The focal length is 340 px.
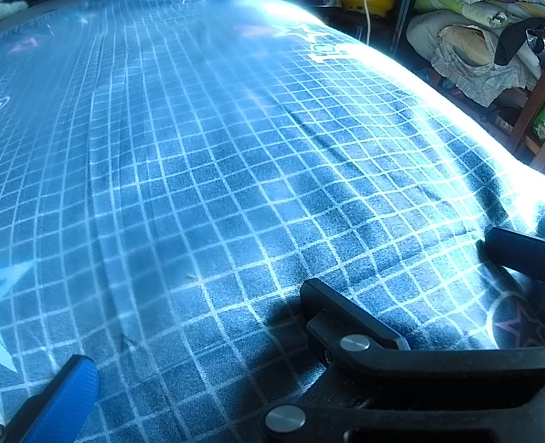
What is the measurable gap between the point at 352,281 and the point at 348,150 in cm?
8.7

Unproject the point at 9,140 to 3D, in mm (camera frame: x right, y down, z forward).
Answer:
(-198, -70, 196)

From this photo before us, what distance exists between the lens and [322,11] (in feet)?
3.18

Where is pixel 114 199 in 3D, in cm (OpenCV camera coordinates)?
(-8.0, -1.3, 15.8)

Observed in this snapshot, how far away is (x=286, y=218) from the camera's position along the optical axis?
6.12 inches

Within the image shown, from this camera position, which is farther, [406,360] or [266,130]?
[266,130]

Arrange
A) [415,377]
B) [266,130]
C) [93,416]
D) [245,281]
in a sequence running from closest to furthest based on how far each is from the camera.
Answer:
[415,377] < [93,416] < [245,281] < [266,130]

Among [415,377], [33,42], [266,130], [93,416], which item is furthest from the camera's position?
[33,42]

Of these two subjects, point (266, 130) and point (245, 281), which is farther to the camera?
point (266, 130)

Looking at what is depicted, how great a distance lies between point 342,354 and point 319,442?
0.084ft

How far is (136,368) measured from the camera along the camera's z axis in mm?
106

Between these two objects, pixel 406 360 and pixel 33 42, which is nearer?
pixel 406 360

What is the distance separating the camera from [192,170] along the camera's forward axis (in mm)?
175

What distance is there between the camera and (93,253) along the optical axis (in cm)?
13.7

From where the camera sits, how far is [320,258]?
142 millimetres

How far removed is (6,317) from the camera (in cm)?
10.9

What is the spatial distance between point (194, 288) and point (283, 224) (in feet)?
0.16

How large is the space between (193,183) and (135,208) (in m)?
0.03

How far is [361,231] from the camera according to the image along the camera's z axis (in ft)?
0.50

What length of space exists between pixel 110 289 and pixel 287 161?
0.363ft

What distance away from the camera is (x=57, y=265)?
0.429ft

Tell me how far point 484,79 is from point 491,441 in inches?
42.74

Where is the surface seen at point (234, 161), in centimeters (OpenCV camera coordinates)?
(-2.0, -3.2, 18.0)
